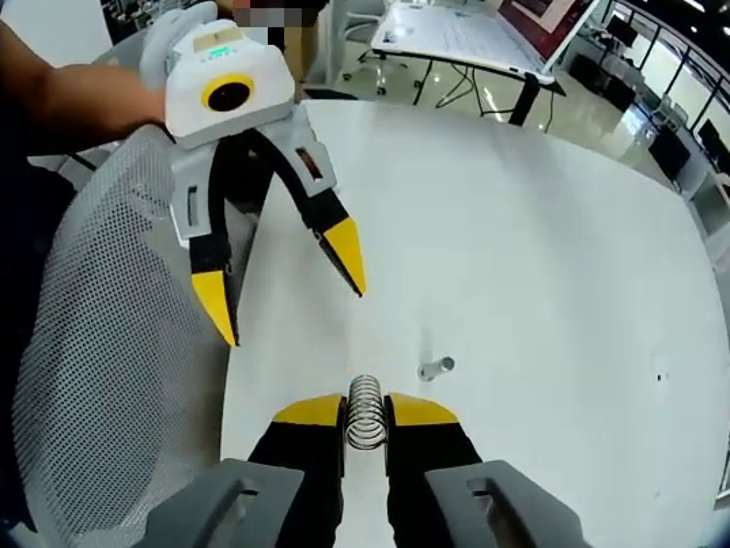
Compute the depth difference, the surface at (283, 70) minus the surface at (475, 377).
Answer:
-13.6 cm
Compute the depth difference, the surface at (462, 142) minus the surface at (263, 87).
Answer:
28.9 cm
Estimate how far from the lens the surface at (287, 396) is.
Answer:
23.4 cm
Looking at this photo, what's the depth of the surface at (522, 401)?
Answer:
24.0 cm
